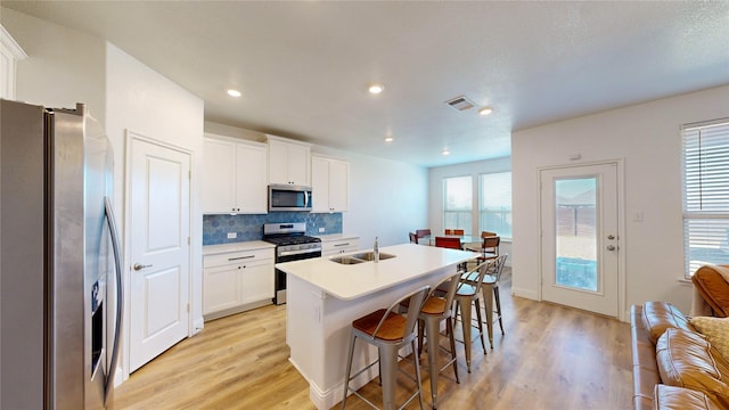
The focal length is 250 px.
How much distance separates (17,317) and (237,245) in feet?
9.82

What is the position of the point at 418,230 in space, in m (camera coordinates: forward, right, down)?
(6.77, 1.44, 0.68)

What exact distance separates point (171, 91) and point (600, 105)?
4775 millimetres

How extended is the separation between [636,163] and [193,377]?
5.22 meters

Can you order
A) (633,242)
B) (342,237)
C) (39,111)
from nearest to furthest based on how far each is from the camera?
1. (39,111)
2. (633,242)
3. (342,237)

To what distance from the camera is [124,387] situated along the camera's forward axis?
2004 mm

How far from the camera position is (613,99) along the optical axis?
289cm

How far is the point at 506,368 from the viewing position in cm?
226

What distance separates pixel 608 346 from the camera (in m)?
2.59

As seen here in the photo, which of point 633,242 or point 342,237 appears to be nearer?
point 633,242

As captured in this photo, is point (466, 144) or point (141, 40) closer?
point (141, 40)

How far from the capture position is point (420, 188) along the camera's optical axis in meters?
7.25

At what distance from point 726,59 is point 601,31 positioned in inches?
55.6

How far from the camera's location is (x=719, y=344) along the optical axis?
128 centimetres

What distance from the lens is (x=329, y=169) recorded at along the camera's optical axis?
474 centimetres

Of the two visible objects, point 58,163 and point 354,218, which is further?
point 354,218

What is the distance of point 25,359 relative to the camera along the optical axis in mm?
718

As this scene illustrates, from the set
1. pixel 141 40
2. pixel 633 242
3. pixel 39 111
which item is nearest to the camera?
pixel 39 111

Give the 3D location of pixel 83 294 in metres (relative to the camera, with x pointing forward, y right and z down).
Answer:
(0.84, -0.93, 0.30)

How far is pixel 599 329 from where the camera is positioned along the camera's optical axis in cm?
296

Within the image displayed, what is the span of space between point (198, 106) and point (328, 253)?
2763 millimetres

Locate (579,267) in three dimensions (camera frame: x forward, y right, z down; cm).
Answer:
(355, 300, 87)

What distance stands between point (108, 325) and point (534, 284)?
184 inches
